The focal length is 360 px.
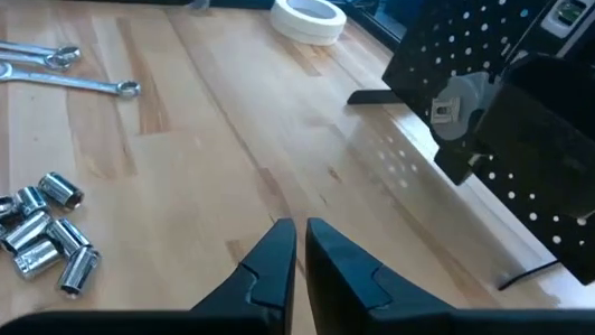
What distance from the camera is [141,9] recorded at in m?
0.49

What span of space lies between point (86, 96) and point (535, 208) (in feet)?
1.39

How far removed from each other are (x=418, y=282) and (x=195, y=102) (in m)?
0.27

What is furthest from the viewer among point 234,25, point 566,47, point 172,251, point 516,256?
point 234,25

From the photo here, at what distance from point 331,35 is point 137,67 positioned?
0.29 metres

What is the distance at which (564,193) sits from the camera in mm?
212

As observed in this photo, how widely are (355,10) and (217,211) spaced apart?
1.777 ft

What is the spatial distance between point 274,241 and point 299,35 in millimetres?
502

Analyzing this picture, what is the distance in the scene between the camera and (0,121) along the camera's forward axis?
11.09 inches

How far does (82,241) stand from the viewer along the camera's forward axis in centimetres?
21.7

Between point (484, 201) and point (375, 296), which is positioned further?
point (484, 201)

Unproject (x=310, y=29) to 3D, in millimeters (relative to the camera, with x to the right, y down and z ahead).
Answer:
(18, -201, 535)

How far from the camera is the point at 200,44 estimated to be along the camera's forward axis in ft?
1.53

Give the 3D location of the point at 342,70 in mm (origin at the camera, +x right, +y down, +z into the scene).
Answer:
(63, -139, 525)

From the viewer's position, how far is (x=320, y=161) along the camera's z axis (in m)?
0.36

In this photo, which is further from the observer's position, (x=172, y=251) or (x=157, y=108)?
(x=157, y=108)

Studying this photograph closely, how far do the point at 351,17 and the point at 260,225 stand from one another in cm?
53.5

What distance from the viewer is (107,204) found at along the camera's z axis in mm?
257

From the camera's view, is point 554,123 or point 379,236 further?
point 379,236

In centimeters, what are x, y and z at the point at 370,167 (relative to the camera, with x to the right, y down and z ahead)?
(7.4, 0.0, 37.9)

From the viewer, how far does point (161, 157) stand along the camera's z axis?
0.30 meters

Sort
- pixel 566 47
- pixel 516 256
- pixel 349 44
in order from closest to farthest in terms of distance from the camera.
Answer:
pixel 566 47 < pixel 516 256 < pixel 349 44

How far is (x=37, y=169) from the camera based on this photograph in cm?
26.0
